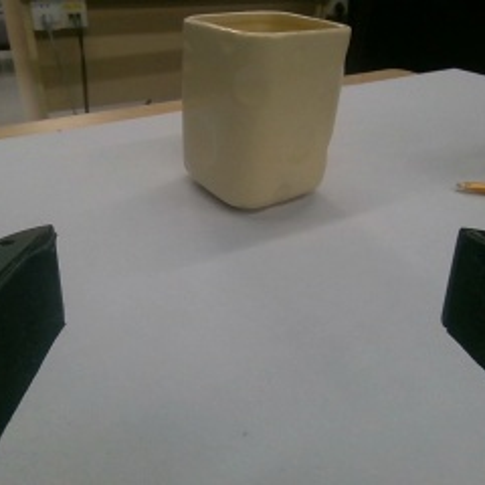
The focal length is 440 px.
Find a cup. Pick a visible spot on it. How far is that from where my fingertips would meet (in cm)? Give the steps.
Where the fingertips would meet: pixel (247, 250), depth ≈ 11.2 cm
Cup: pixel (263, 61), depth ≈ 23.7 cm
Ahead = object depth - fingertip depth = 23.7 - 11.2 = 12.5 cm
Right of the fingertips ≈ 2.0 cm
Down from the fingertips ≈ -10.0 cm
Straight-line distance = √(ahead² + right² + down²) = √(12.5² + 2.0² + (-10.0)²) = 16.1 cm
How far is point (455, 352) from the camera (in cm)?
20.2
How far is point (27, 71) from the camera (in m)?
1.588
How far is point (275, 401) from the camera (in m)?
0.179
